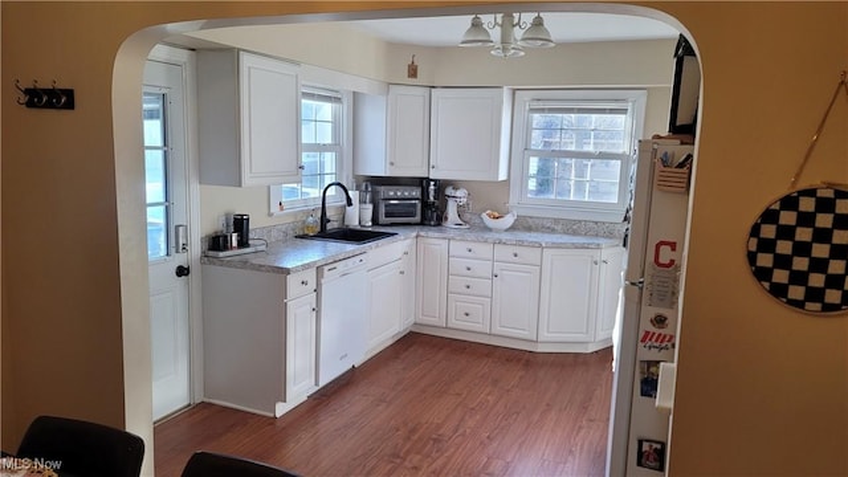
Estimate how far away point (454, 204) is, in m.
5.445
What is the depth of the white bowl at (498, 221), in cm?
519.9
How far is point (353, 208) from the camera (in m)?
5.109
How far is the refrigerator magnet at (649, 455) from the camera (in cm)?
273.0
